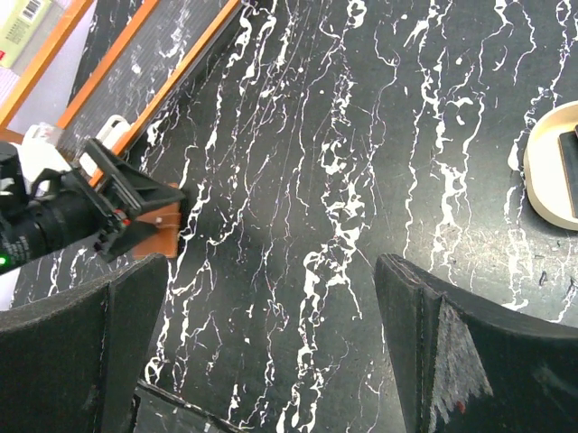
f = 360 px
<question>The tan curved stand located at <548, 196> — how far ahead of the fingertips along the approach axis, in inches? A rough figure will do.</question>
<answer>5 in</answer>
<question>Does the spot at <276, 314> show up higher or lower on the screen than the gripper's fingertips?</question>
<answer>lower</answer>
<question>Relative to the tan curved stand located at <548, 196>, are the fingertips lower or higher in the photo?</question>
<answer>lower</answer>
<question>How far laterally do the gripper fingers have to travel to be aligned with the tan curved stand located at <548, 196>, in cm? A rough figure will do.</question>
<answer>23 cm to the right</answer>
